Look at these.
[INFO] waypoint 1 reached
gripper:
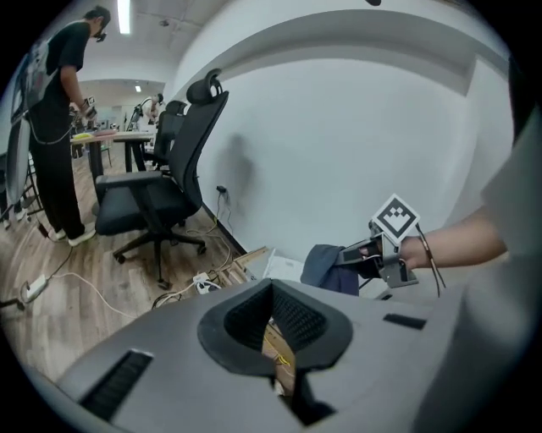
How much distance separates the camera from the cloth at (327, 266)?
About 0.230 meters.
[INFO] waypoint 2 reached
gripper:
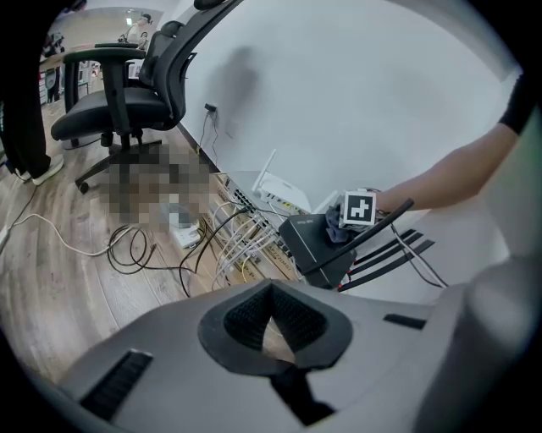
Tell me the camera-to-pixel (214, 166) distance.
About 0.796 meters.
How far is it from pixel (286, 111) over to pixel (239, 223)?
About 0.481 meters.
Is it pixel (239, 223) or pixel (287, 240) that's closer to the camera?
Pixel (287, 240).
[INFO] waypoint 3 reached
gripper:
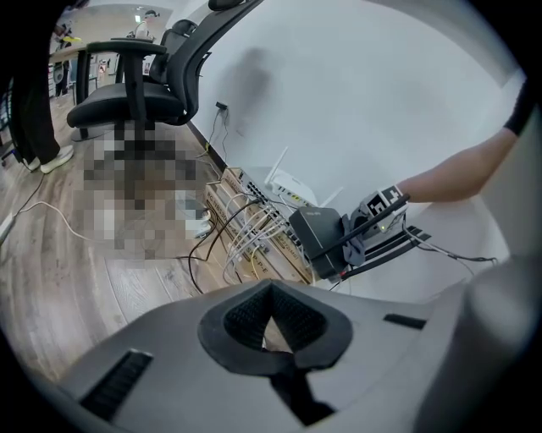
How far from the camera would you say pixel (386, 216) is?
About 0.161 meters.
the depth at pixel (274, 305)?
About 0.096 meters.
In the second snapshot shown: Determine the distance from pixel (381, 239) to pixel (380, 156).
About 0.285 meters.
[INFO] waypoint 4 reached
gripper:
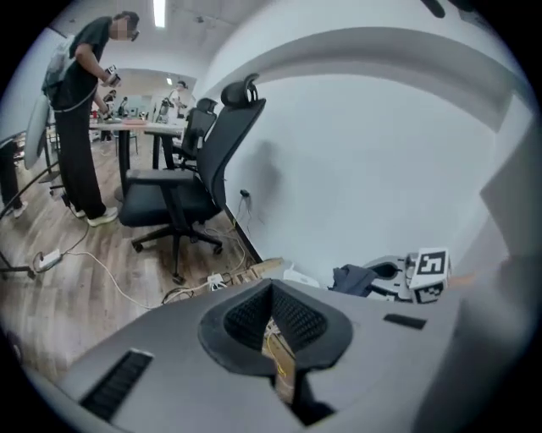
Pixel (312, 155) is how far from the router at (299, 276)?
About 0.578 meters.
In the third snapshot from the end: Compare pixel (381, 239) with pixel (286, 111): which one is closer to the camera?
Pixel (381, 239).
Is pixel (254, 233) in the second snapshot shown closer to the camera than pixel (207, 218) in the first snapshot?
Yes.
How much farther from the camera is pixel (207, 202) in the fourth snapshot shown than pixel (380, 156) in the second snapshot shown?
0.338 meters.
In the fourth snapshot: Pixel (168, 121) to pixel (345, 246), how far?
About 3.334 meters.
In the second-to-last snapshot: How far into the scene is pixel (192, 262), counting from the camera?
About 0.448 meters.
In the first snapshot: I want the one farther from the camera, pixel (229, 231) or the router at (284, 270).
Pixel (229, 231).
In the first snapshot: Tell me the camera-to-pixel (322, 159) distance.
About 0.471 meters.
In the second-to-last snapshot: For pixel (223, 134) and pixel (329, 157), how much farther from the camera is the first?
About 0.300 meters.
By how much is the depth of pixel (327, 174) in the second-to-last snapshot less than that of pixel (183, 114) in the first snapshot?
0.739 meters.
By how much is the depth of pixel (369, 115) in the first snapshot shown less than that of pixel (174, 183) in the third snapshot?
0.315 meters.
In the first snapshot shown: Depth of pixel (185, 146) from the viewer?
About 0.513 meters.
